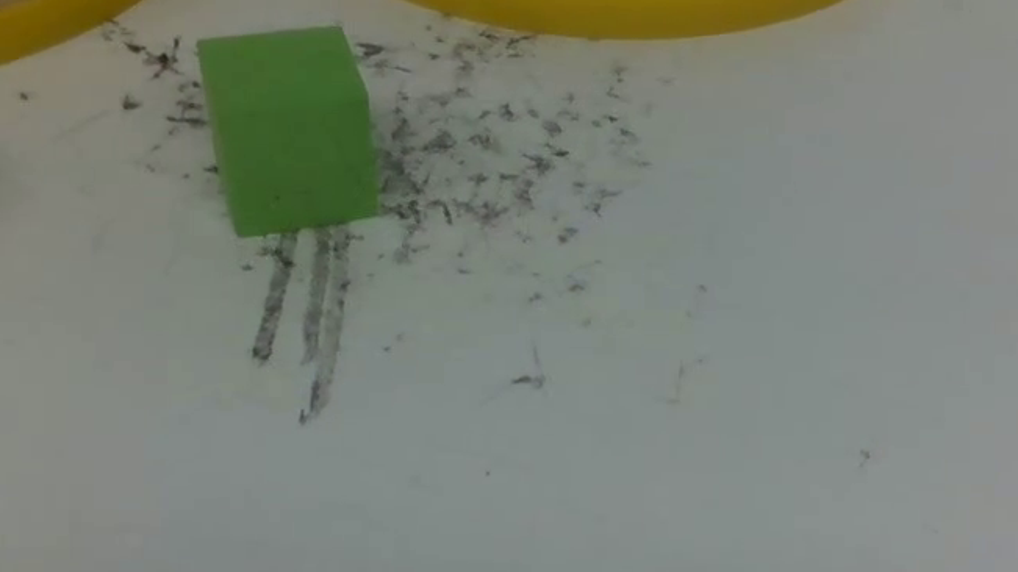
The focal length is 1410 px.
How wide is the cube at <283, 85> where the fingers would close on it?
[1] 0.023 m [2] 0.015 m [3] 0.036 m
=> 3
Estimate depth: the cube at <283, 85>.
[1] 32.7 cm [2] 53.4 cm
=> 1
